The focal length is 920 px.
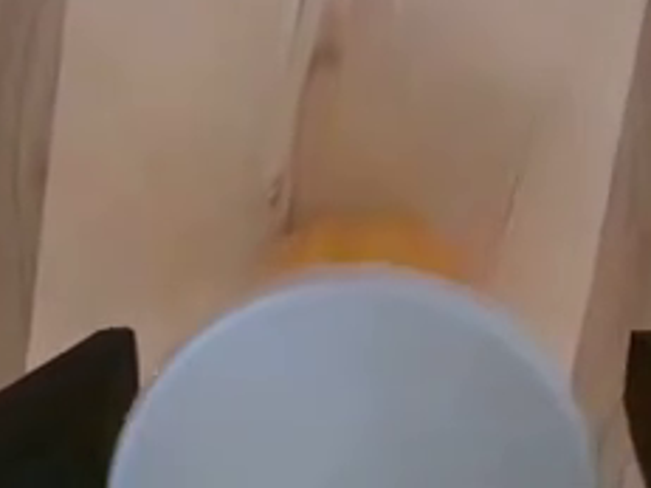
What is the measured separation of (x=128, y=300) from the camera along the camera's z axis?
0.498ft

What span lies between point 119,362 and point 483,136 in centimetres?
7.2

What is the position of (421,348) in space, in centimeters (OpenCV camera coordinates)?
(0.9, 1.0, 8.7)

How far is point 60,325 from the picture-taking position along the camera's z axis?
0.153 m

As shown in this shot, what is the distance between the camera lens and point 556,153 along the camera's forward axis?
0.469 ft

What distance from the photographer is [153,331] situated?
5.99 inches

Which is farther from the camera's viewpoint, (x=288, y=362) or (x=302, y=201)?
(x=302, y=201)

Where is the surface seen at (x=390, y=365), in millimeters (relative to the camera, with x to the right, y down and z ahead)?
(6, 11, 87)

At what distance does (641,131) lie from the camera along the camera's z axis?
0.141 metres

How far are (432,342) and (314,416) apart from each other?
0.044ft

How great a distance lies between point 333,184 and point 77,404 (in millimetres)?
70

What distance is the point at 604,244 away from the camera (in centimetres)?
14.5

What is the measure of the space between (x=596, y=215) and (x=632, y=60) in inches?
0.96

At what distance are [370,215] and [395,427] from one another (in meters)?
0.063

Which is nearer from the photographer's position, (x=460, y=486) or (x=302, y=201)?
(x=460, y=486)

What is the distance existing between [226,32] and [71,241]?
1.69 inches

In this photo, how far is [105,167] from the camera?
0.148 meters

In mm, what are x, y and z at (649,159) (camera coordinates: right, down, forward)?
(50, -13, 142)

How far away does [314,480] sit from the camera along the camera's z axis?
0.284 feet

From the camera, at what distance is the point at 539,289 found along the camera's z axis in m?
0.147
